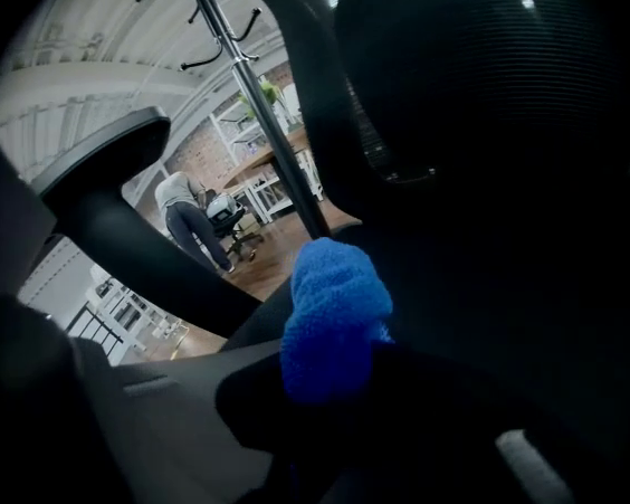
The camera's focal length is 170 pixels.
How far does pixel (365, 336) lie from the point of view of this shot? Around 2.6 inches
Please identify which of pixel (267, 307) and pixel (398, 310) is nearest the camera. Pixel (398, 310)
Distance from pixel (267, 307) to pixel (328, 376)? Around 5.4 inches
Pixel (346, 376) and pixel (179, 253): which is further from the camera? Pixel (179, 253)
